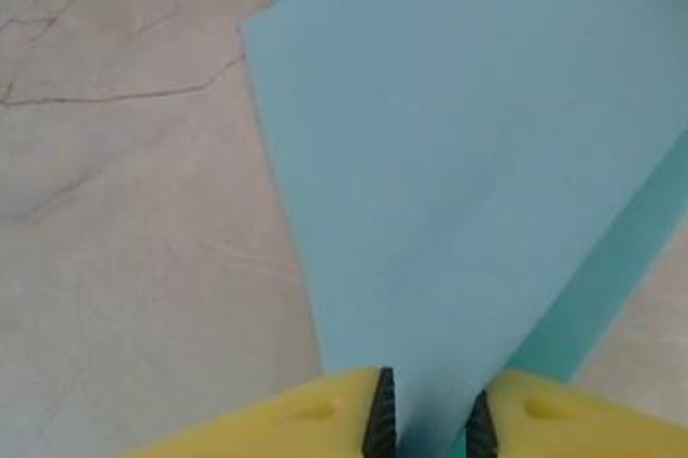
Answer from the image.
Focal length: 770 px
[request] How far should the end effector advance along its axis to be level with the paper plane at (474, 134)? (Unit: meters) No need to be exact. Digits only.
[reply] 0.03
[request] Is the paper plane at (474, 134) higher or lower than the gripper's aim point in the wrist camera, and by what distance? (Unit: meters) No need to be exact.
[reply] 0.02 up
